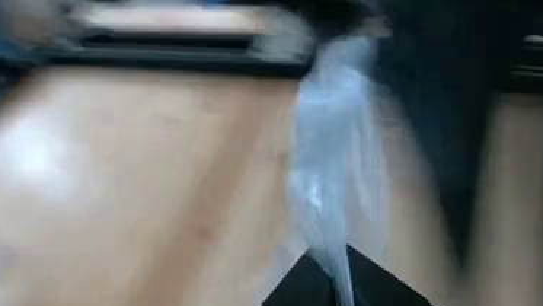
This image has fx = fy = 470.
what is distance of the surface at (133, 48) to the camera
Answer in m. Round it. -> approximately 0.59 m
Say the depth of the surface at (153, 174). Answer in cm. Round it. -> approximately 43 cm
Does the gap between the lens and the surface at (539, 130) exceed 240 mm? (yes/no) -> yes
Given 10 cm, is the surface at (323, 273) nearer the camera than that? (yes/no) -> yes
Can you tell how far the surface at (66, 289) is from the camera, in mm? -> approximately 335 mm
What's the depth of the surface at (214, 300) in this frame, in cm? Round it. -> approximately 32 cm
